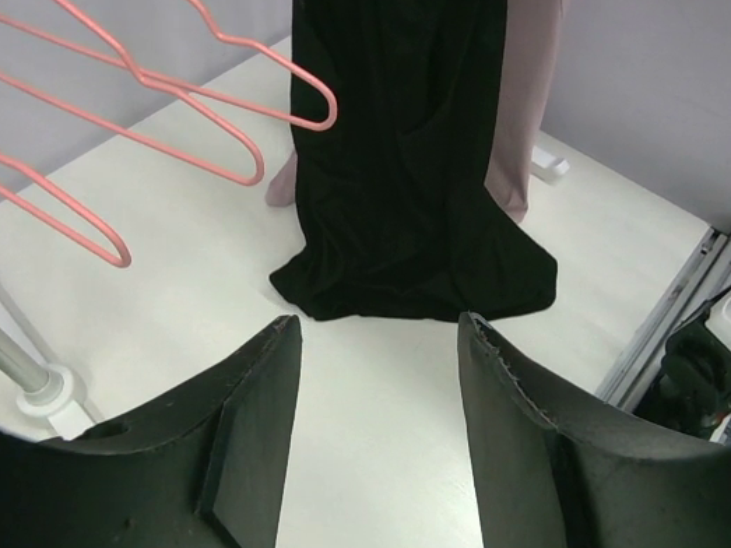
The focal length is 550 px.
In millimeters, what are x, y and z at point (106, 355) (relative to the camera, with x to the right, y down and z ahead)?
(-279, 88, 593)

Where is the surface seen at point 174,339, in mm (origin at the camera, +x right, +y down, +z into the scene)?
(-210, 71, 604)

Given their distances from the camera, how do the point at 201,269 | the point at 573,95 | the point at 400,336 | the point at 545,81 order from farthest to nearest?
the point at 573,95 → the point at 201,269 → the point at 400,336 → the point at 545,81

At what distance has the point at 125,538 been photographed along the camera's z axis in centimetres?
5.8

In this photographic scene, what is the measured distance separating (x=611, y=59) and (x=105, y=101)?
2.241 feet

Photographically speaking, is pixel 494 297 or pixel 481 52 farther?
pixel 494 297

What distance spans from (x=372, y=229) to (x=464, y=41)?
0.23 metres

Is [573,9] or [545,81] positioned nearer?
[545,81]

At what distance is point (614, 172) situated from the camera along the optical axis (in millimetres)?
747

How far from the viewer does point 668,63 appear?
650 millimetres

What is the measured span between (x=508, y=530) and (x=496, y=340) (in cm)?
4.1

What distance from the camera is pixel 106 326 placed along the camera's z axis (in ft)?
2.01

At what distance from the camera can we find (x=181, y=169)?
0.74m

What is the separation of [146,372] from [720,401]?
1.806ft

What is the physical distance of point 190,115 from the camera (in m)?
0.81

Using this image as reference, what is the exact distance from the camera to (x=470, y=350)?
130 millimetres

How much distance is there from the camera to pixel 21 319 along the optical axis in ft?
2.02

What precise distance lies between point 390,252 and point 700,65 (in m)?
0.43

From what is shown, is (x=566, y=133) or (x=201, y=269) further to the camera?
(x=566, y=133)

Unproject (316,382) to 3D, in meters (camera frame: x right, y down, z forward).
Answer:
(-0.051, 0.113, 0.577)

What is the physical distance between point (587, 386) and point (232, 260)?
427 millimetres

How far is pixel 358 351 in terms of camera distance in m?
0.60

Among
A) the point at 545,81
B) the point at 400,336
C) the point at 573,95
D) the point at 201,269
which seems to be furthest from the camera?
the point at 573,95
